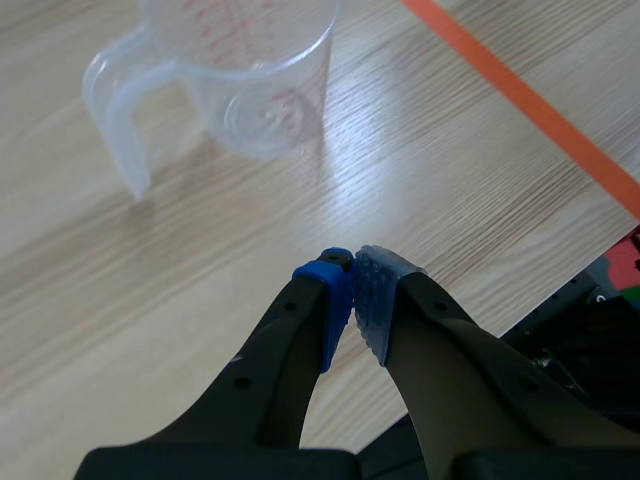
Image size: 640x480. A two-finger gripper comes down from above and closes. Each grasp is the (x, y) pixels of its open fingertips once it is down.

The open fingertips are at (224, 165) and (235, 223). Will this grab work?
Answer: No

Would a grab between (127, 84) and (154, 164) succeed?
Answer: Yes

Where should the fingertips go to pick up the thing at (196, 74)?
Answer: [[191, 134], [198, 90]]

